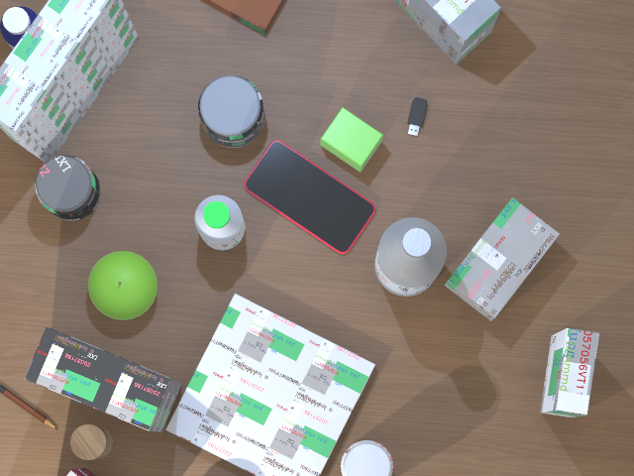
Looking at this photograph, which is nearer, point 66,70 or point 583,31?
point 66,70

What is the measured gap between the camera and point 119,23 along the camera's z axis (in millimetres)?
2578

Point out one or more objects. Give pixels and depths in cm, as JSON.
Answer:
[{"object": "cylinder", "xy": [91, 442], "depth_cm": 261.9}]

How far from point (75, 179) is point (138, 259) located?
11.9cm

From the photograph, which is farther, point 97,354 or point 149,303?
point 149,303

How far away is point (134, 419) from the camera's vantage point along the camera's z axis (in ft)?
8.210

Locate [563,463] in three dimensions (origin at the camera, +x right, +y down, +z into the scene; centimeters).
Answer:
(29.1, 26.6, 270.0)

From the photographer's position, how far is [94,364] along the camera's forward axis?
250.8 centimetres

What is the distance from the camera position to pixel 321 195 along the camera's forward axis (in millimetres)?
2721

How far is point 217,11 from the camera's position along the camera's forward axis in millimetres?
2750

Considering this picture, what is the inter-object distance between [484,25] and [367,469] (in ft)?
1.720

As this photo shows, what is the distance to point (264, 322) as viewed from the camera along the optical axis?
106.10 inches

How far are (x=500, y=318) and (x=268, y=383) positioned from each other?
0.286m

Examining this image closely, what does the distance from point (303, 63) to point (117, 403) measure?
501mm

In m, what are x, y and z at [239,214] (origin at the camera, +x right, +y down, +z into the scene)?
(-0.089, -0.027, 2.612)

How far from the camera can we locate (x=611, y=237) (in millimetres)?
2724

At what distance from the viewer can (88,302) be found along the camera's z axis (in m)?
2.718
